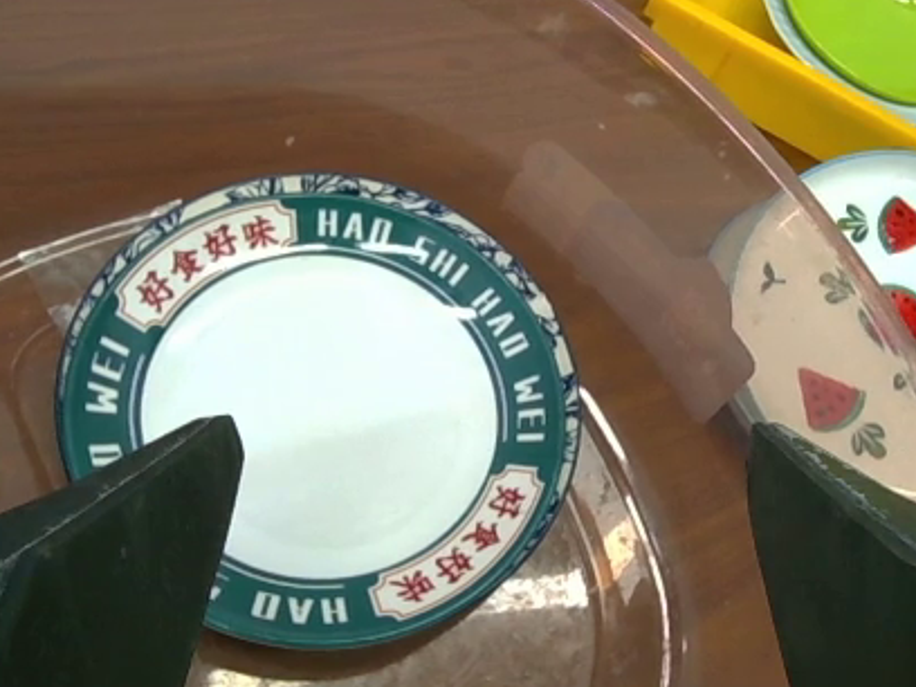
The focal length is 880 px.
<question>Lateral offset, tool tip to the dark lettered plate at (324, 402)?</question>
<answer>left by 79mm</answer>
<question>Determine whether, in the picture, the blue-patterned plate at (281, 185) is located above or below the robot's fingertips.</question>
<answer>above</answer>
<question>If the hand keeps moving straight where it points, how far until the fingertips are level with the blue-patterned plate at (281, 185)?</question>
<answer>roughly 231mm</answer>
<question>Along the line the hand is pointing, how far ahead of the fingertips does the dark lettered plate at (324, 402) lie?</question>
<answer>roughly 129mm</answer>
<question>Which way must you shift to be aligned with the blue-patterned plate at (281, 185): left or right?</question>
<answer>left</answer>
